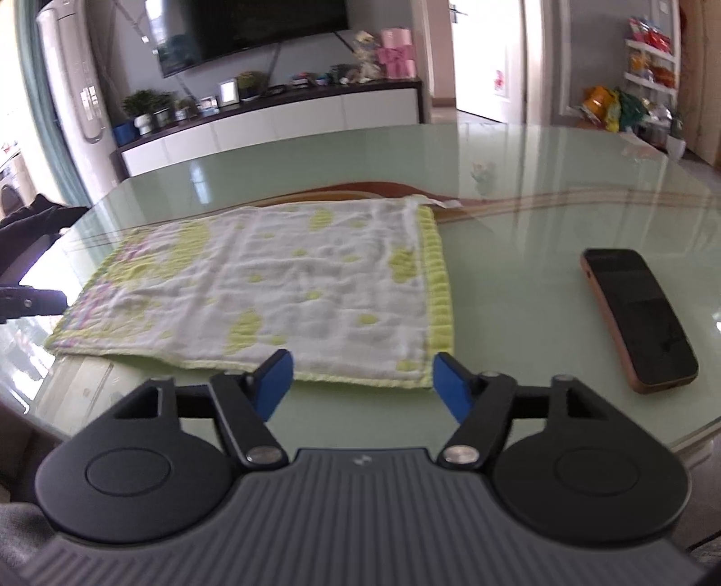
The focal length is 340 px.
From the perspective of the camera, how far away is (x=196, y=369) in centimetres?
20.3

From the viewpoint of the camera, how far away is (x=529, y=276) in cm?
22.6

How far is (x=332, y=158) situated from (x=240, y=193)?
0.143 meters

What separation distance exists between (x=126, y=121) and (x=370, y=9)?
66.84 inches

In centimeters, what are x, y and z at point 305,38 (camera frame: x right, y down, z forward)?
(-31.6, -135.9, 145.8)

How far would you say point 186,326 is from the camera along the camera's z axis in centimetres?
22.9

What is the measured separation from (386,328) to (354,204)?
6.73 inches

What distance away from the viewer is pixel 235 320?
9.18 inches

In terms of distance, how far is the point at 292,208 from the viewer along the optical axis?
1.154 feet

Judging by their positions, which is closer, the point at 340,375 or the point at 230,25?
the point at 340,375

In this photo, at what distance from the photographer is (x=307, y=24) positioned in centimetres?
134.4

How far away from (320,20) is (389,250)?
1.726 meters

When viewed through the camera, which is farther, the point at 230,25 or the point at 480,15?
the point at 480,15

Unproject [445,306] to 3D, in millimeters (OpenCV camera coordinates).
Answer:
(55, 15, 216)

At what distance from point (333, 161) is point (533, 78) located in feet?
6.353

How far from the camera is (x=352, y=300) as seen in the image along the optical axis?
0.235 metres

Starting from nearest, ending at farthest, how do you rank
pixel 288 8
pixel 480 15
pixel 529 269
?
pixel 529 269, pixel 288 8, pixel 480 15

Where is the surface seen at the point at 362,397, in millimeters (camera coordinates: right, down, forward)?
(0, 62, 176)

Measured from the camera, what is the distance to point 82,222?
0.509m

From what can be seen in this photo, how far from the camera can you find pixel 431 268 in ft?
0.814

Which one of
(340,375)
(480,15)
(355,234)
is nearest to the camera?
(340,375)

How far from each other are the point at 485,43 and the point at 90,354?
2.660 meters

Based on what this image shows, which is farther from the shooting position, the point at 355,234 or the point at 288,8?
the point at 288,8
